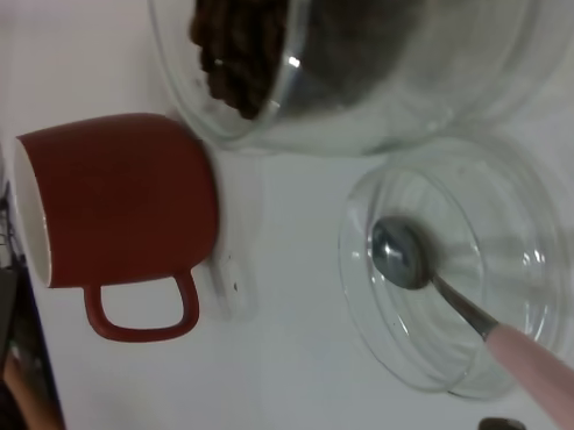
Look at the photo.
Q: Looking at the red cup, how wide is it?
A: 110 millimeters.
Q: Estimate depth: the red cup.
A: 349 millimeters.
